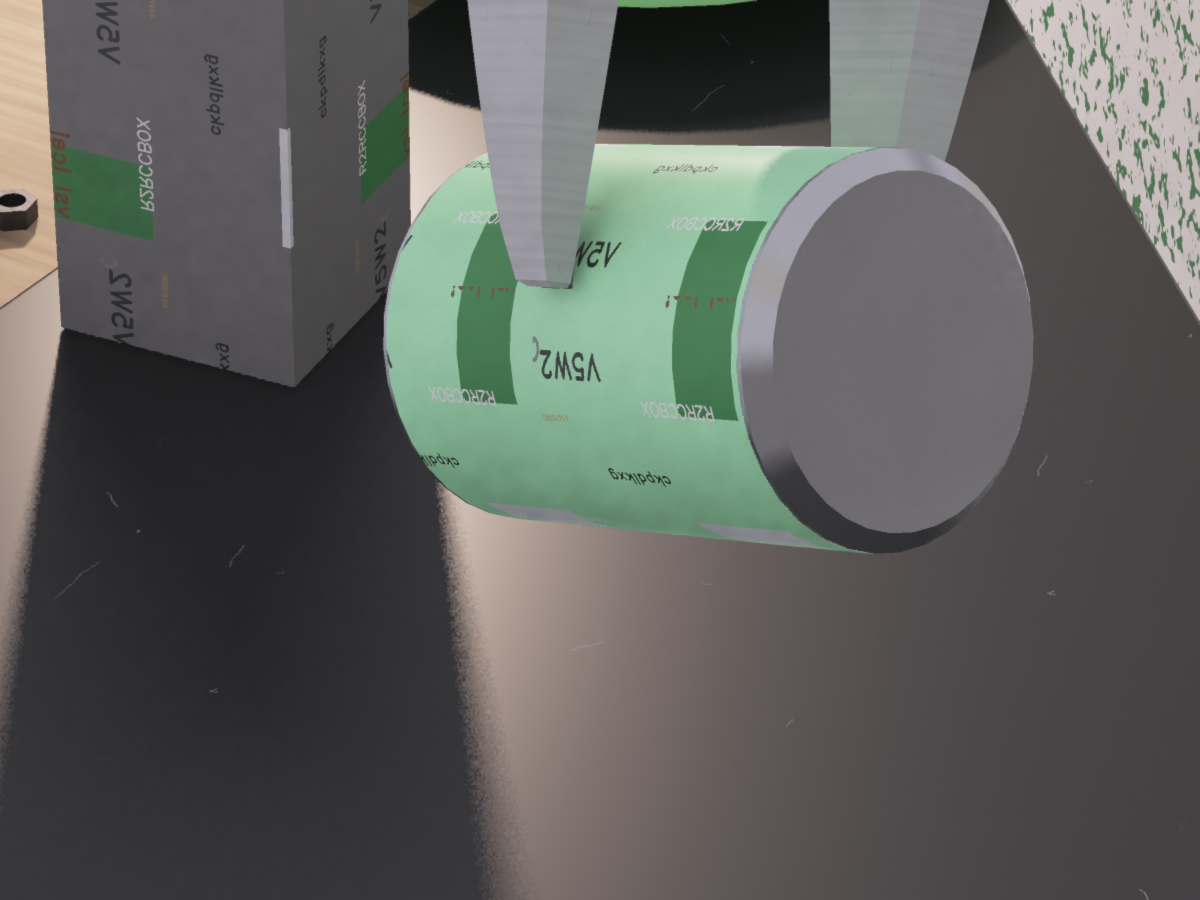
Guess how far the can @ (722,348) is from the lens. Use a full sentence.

The depth of the can @ (722,348) is 89 cm.

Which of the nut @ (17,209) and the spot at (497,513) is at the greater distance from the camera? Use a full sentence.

Of the pair the nut @ (17,209) and the spot at (497,513), the one farther out is the nut @ (17,209).

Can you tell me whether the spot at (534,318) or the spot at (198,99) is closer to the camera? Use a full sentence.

Between the spot at (534,318) and the spot at (198,99), the one more in the foreground is the spot at (534,318).

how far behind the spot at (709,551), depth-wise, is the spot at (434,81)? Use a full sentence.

How much farther the spot at (434,81) is than the spot at (709,551) from the camera: 22 cm.

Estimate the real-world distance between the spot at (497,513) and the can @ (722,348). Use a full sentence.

The can @ (722,348) lies at a distance from the spot at (497,513) of about 10 cm.

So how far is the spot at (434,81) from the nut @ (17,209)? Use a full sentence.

From the spot at (434,81) to the nut @ (17,209) it is 15 cm.

